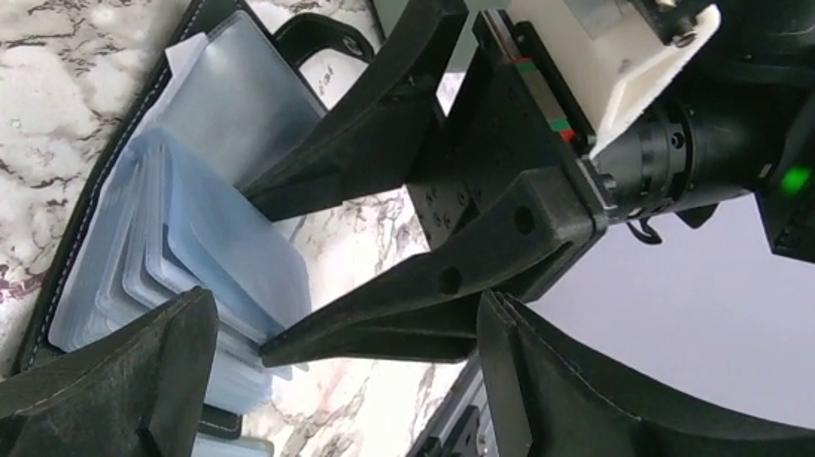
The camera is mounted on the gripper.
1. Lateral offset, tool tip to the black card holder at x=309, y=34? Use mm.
25 mm left, more or less.
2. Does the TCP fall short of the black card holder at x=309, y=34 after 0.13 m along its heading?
yes
